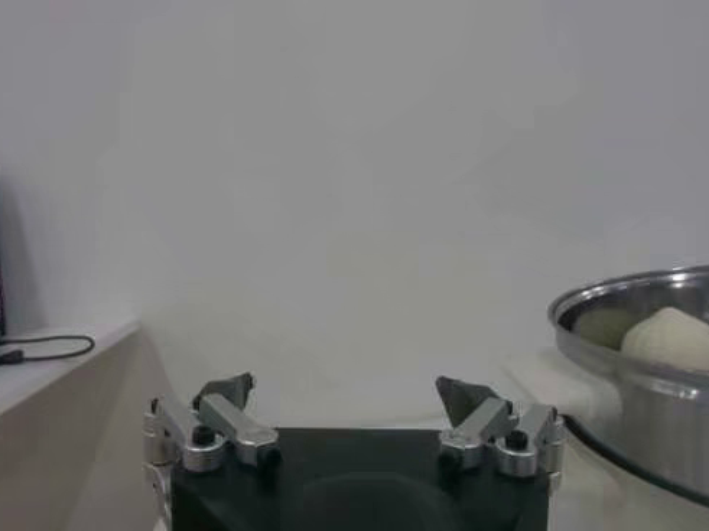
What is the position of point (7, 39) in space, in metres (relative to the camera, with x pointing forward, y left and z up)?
(0.625, 0.476, 0.309)

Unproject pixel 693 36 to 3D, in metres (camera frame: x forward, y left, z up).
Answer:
(0.634, -0.431, 0.291)

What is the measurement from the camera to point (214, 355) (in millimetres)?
668

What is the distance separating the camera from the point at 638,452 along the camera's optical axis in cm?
27.9

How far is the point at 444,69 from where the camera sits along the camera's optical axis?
25.14 inches

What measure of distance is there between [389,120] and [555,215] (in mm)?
256

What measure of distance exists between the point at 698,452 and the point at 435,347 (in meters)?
0.423

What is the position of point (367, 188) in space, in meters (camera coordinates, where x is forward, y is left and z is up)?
(0.649, -0.016, 0.104)

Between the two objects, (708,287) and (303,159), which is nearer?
(708,287)

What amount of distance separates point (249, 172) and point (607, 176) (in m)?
0.477

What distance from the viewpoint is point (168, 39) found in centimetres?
62.9

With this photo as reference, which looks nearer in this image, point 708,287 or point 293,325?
point 708,287

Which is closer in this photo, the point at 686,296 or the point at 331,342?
the point at 686,296

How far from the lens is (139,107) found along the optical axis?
635 mm

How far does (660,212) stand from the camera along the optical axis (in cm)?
64.4

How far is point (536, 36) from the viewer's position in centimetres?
63.7

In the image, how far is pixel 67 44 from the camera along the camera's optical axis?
62.7 cm

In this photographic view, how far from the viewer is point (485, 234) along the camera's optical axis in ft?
2.153

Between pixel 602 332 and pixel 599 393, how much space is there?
158 mm

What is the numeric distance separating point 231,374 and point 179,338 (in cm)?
9.0

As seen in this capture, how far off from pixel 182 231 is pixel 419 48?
403 mm
